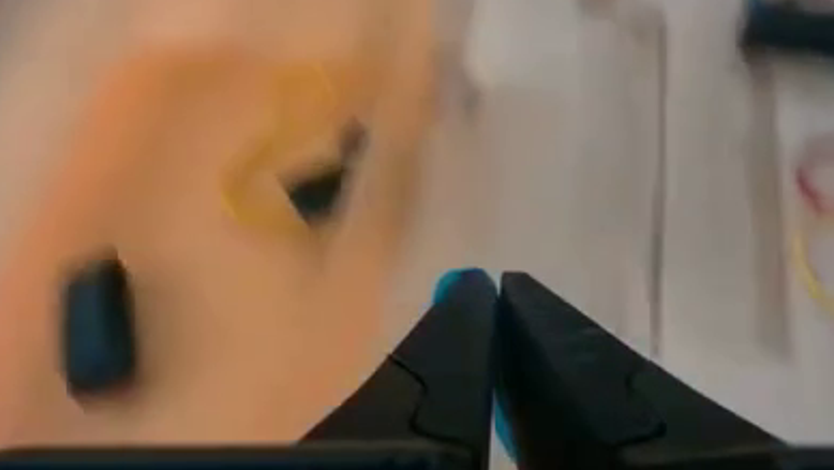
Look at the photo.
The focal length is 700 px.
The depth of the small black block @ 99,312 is 25 cm.
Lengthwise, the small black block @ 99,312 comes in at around 5 cm.
